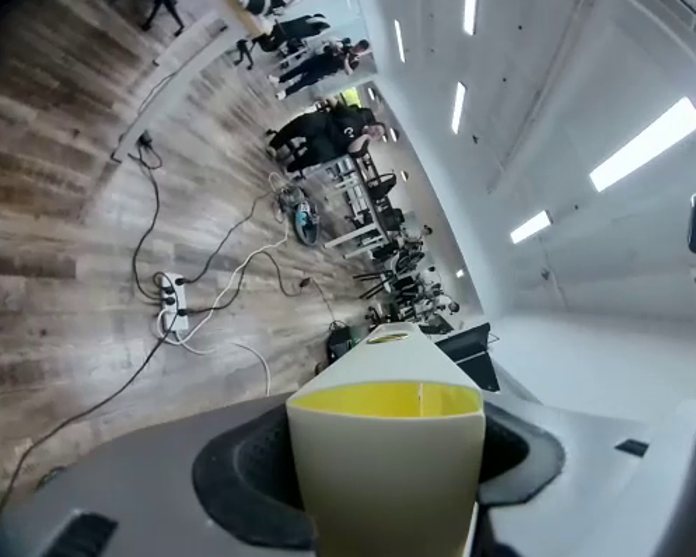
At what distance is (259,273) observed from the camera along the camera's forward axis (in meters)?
1.32

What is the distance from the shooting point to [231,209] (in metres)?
1.26

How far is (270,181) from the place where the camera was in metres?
1.86

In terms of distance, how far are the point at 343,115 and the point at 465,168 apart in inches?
149.37

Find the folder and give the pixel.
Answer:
(388, 491)

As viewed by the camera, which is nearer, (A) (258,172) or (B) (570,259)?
(A) (258,172)

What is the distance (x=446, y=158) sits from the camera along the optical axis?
4.41 metres

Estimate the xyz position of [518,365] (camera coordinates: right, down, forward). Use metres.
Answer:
(1.771, 0.932, 1.684)

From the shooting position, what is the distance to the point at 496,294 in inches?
155.47

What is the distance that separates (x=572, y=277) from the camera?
214.9 centimetres

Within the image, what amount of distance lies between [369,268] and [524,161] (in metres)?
3.68

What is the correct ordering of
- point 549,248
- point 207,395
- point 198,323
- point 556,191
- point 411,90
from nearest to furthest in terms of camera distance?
point 207,395 < point 198,323 < point 556,191 < point 549,248 < point 411,90

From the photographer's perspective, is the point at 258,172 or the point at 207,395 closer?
the point at 207,395

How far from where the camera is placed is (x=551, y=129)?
1704mm

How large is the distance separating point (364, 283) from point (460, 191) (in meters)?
3.19

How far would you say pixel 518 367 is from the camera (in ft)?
5.43

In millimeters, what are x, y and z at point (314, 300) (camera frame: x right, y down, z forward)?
(-296, 189, 1857)

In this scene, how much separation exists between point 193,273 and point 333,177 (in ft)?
14.27
